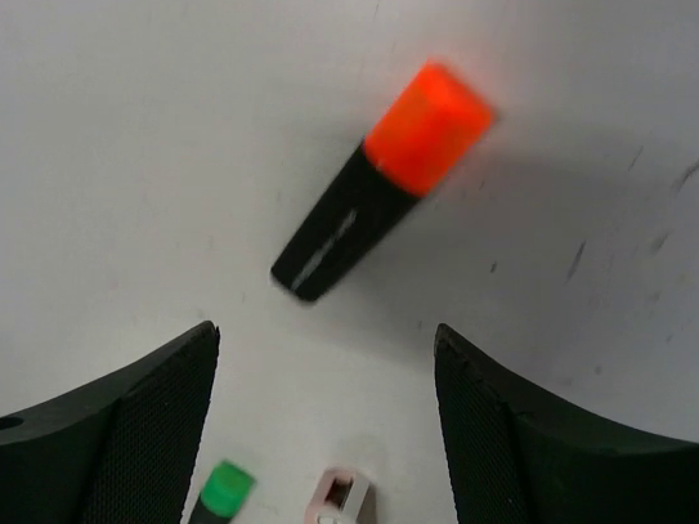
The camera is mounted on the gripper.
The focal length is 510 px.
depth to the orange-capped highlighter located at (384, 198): 0.17 m
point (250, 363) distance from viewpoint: 0.26 m
